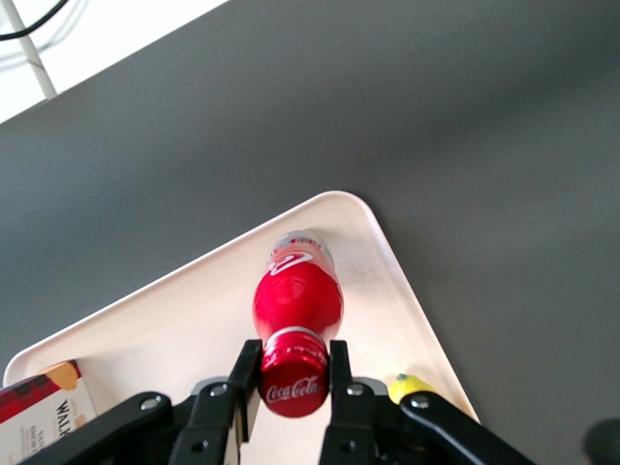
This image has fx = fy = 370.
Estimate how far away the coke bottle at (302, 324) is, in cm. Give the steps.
True size ≈ 3.8 cm
Edges: (253, 315), (336, 331)
Size in the image = √((336 - 253)² + (331 - 315)²) = 85 px
Distance = focal length · true size / size in the image = 370 · 3.8 / 85 = 16.5 cm
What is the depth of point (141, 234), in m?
0.335
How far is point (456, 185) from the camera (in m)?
0.310
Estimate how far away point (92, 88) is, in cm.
33.8
